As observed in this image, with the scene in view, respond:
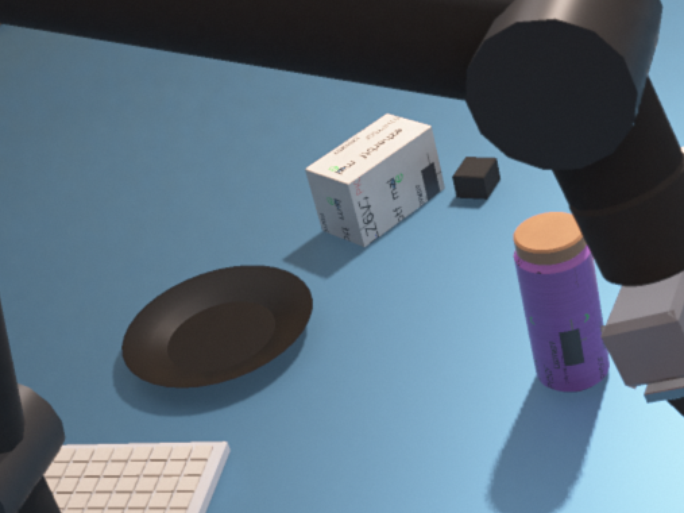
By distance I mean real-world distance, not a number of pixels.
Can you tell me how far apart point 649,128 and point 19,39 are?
165.7cm

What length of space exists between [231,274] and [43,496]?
1.465 feet

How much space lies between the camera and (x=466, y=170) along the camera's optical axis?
4.608 ft

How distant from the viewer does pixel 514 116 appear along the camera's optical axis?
24.35 inches

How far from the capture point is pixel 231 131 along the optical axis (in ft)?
5.492

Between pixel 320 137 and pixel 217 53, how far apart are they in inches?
37.32

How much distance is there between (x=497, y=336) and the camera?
120.7 centimetres

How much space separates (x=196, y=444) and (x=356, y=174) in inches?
13.53

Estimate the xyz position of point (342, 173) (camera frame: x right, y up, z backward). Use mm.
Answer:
(0, 85, -1358)

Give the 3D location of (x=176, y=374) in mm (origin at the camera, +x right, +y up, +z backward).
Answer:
(-157, -111, -1254)

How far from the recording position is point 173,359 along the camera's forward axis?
1.286 m

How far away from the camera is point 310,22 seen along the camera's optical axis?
0.632 meters

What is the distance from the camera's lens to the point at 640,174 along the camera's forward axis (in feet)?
2.069

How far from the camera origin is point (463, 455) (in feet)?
3.570
